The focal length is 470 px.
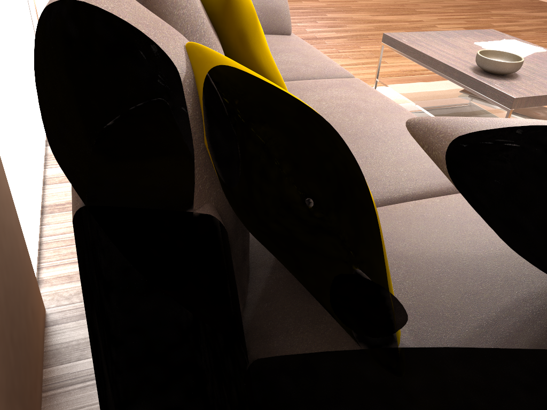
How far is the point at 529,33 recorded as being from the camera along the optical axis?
567cm

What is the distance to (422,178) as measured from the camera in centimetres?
143

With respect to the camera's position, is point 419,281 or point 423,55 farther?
point 423,55

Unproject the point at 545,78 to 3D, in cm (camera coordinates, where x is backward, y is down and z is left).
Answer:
(-234, -63, -134)

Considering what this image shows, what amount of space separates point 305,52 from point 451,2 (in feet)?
18.9

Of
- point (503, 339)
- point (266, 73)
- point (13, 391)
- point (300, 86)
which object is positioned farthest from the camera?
point (300, 86)

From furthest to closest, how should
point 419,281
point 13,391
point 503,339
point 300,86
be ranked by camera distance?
point 300,86 → point 13,391 → point 419,281 → point 503,339

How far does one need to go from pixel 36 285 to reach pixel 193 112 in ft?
3.31

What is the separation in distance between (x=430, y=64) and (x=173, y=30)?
1.89 m

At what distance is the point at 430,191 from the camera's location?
1391mm

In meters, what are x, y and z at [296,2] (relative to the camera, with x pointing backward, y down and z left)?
(-6.42, -2.74, -0.31)

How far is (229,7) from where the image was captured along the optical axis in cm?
156

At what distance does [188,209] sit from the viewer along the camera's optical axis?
874 millimetres

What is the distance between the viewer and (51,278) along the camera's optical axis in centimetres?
177

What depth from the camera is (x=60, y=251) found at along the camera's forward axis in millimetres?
1901

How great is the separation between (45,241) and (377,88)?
2706 mm

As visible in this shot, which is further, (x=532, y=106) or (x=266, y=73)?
(x=532, y=106)

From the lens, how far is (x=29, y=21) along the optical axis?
9.27ft

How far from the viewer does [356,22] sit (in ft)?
18.6

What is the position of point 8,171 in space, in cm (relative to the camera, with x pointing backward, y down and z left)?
(-159, -11, 89)

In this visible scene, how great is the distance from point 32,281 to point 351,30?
467 centimetres

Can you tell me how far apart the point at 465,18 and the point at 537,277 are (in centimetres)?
608

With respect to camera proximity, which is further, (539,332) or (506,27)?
(506,27)
